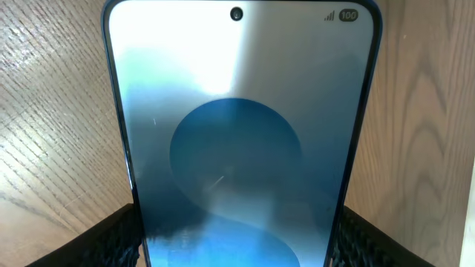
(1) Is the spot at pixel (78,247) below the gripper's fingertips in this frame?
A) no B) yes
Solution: B) yes
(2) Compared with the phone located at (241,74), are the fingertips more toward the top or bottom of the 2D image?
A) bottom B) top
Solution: A) bottom
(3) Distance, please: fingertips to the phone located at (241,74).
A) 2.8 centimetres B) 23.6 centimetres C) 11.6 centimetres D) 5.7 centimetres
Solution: D) 5.7 centimetres
